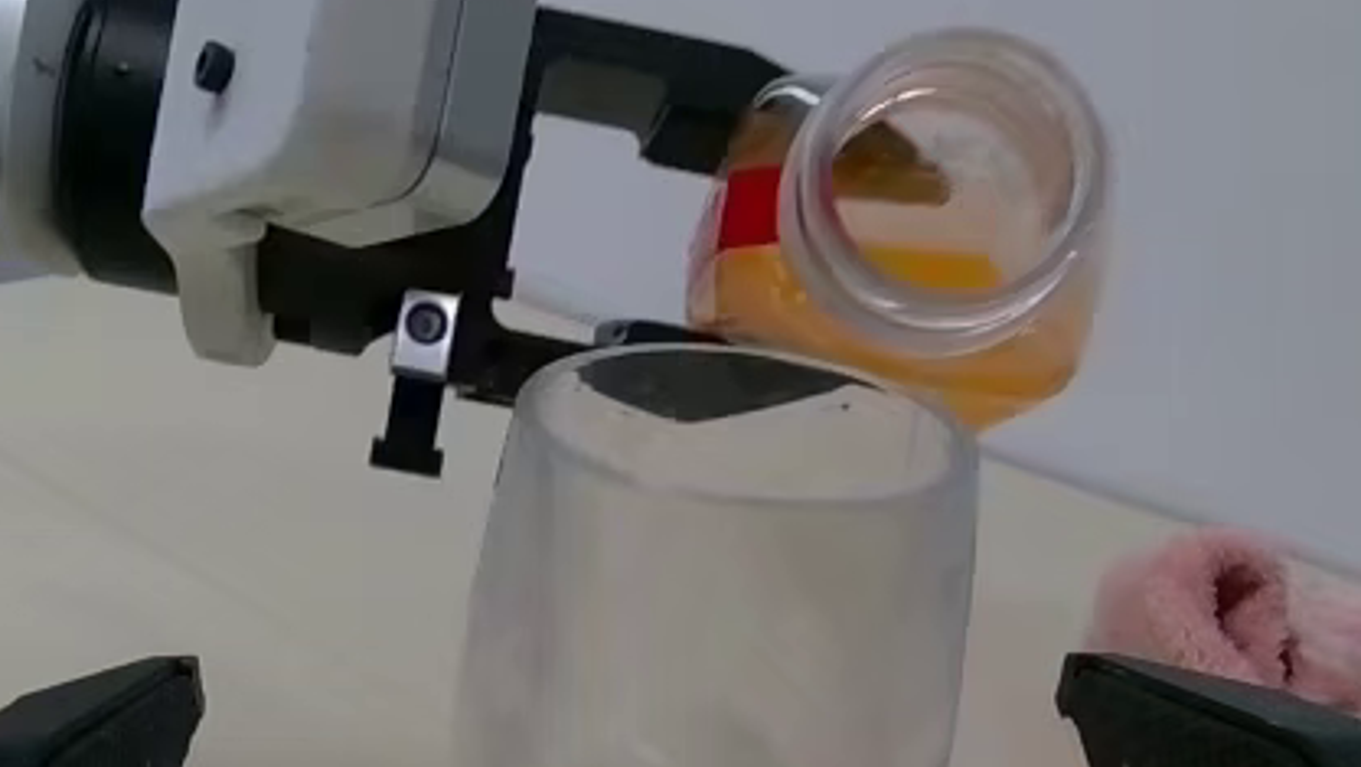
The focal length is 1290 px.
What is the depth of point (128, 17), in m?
0.194
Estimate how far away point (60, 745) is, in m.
0.078
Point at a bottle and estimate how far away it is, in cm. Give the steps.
Location: (944, 200)
Endpoints: (734, 139), (1100, 270)
Size in pixels = √((1100 − 734)² + (270 − 139)²) = 389 px
Actual size ≈ 5.5 cm
Depth = focal length × actual size / size in pixels = 1290 × 5.5 / 389 = 18.2 cm
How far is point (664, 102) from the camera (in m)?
0.200
